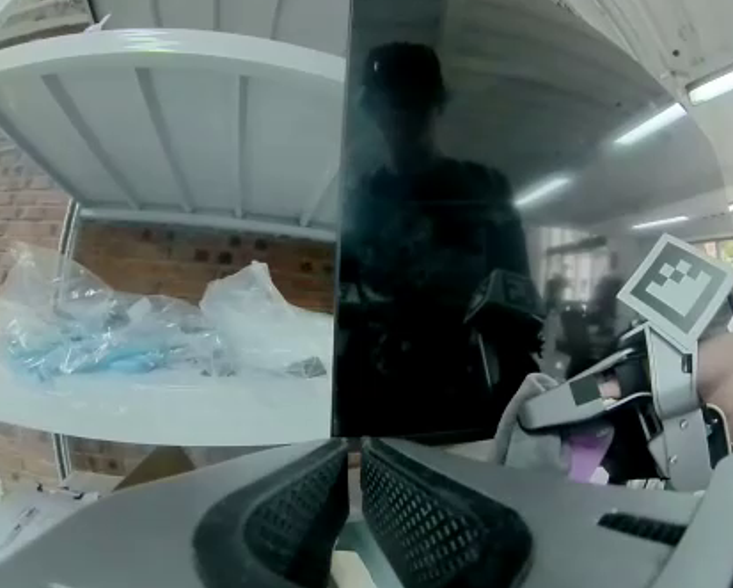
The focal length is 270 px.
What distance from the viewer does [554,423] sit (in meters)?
0.141

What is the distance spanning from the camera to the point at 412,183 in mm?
228

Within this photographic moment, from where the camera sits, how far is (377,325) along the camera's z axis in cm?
22.0

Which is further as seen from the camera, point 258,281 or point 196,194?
point 196,194

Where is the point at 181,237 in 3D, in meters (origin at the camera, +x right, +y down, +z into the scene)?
(-0.629, -0.201, 0.795)

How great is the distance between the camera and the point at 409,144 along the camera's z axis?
8.96 inches

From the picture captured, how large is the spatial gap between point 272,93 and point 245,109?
2.51 inches

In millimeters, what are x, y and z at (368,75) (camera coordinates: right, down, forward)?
(4, -213, 222)

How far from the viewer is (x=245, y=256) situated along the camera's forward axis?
872 millimetres

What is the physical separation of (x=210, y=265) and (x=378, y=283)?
813mm

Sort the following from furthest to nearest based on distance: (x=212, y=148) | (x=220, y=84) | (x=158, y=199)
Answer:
(x=158, y=199) > (x=212, y=148) > (x=220, y=84)

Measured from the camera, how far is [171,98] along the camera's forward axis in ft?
1.068

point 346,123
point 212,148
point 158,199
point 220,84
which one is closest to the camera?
point 346,123

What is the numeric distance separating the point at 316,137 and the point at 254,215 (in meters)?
0.435

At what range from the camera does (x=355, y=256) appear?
21.8 cm

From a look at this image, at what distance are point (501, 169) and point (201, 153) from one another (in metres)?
0.577

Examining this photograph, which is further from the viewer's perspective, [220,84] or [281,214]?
[281,214]

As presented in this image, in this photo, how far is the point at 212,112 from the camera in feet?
1.246

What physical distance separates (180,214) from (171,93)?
1.704 ft

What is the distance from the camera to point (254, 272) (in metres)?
0.363

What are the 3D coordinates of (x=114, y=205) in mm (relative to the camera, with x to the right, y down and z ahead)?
(-796, -295, 633)

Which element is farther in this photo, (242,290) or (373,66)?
(242,290)

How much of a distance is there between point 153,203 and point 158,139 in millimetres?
356
